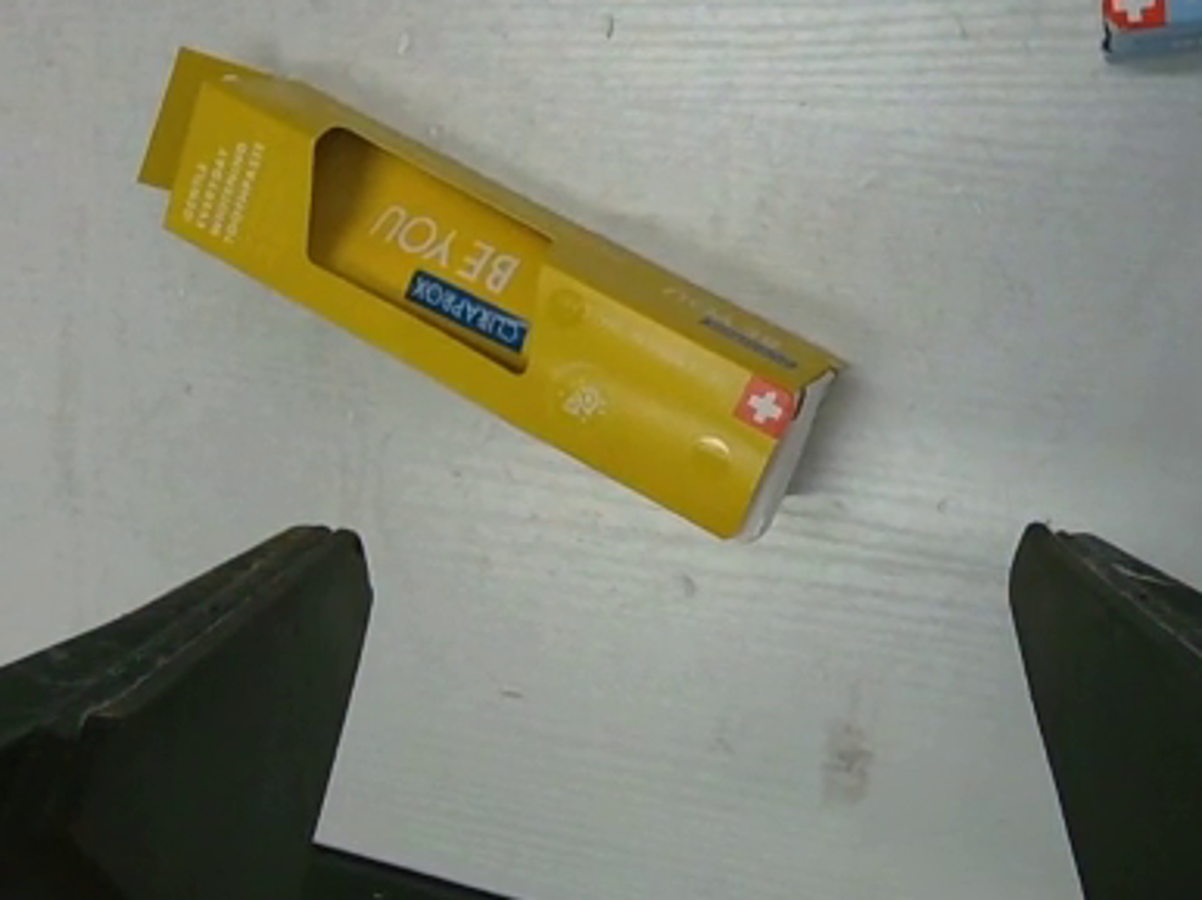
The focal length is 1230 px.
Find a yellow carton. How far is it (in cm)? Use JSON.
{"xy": [611, 359], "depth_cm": 25.5}
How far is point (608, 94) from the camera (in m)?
0.286
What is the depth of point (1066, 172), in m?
0.255
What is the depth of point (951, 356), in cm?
26.8
